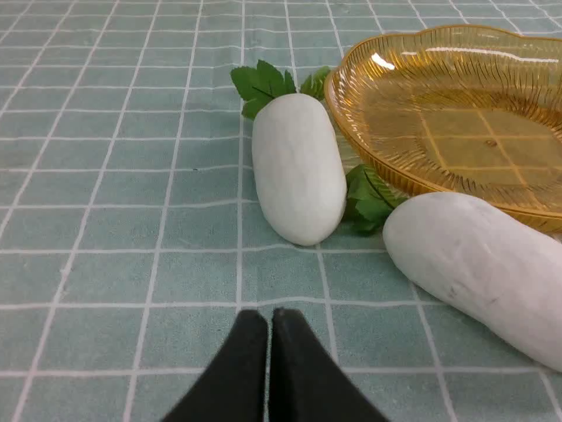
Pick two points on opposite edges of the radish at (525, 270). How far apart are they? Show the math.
Real span ≈ 5.0 cm
Edge pixels: (489, 328), (548, 236)
Span in pixels = √((548 − 489)² + (328 − 236)²) = 109 px
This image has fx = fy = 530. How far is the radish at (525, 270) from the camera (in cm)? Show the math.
Distance from the camera = focal length × real span / span in pixels = 530 × 5.0 / 109 = 24.3 cm
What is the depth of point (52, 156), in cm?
36.5
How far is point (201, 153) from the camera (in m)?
0.369
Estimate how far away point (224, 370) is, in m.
0.088
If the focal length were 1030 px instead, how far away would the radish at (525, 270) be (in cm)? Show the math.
Distance from the camera = focal length × real span / span in pixels = 1030 × 5.0 / 109 = 47.2 cm
